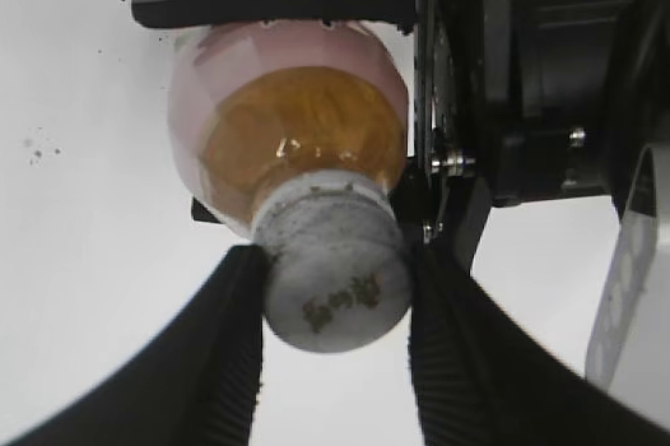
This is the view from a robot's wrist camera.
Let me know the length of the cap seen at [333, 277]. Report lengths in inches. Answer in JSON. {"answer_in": 1.4}
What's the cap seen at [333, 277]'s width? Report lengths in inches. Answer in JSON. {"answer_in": 1.0}
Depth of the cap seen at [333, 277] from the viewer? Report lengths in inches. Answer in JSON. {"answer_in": 4.3}
